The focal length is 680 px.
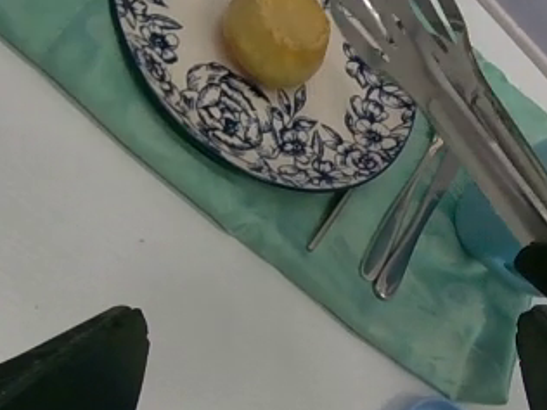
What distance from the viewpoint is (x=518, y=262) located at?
0.30 metres

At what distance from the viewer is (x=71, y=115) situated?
361 millimetres

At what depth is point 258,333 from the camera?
37.4 cm

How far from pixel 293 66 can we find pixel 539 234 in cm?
17.5

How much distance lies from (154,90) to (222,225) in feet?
0.26

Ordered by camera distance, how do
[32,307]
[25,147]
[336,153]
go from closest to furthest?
[32,307]
[25,147]
[336,153]

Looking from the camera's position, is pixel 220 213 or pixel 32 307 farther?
pixel 220 213

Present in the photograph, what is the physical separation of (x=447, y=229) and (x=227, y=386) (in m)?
0.21

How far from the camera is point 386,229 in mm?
445

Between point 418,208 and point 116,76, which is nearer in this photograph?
point 116,76

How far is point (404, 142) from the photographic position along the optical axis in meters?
0.45

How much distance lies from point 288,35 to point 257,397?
0.20m

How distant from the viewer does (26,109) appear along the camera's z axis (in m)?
0.35

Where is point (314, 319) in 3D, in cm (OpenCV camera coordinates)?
(2.4, 6.7, 39.6)

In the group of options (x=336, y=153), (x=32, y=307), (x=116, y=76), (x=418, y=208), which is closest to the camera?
(x=32, y=307)

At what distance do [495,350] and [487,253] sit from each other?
6.8 centimetres

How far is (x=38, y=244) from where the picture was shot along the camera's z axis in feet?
1.08

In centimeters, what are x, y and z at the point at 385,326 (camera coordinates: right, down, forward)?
(7.0, 7.6, 41.7)

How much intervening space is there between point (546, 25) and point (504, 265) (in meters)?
0.29

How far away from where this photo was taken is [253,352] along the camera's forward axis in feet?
1.21

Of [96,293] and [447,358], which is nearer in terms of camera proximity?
[96,293]

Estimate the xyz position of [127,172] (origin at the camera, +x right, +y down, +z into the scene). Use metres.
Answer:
(-0.075, -0.017, 0.366)

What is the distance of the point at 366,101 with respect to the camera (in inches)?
18.11
